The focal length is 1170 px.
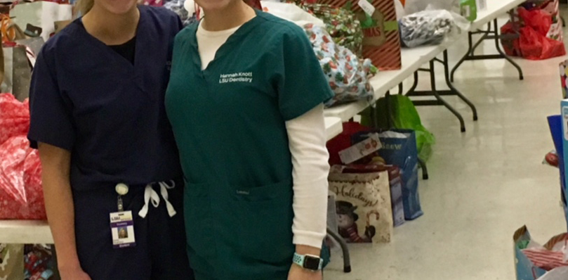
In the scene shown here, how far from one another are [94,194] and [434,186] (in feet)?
13.0

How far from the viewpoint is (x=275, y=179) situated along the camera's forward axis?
2.12 metres

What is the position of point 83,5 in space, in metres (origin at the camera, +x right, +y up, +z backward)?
(-0.40, 0.27, -2.35)

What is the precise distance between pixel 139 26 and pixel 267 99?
36 centimetres

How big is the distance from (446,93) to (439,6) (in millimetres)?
1498

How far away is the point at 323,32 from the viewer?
14.4 feet

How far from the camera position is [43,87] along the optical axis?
2239 mm

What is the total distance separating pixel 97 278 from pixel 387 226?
9.45 feet

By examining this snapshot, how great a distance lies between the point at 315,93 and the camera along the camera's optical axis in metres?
2.09

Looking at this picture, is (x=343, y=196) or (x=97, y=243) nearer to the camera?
(x=97, y=243)

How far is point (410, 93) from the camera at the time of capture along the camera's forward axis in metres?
7.60

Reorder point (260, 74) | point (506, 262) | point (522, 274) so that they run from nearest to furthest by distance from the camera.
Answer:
point (260, 74) < point (522, 274) < point (506, 262)

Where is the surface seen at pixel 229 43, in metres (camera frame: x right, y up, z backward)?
(-0.10, 0.17, -2.11)

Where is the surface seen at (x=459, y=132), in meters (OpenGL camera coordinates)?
(1.12, 0.05, -7.51)

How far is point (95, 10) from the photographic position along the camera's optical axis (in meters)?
2.27

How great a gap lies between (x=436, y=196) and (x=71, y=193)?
12.2ft

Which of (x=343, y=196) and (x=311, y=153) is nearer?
(x=311, y=153)

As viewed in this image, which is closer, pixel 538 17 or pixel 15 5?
pixel 15 5

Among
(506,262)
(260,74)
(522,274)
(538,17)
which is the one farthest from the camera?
(538,17)

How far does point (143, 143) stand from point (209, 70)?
23 cm

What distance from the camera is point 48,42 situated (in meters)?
2.29

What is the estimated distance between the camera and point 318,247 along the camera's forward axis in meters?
2.09

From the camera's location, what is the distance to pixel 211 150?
2.11m
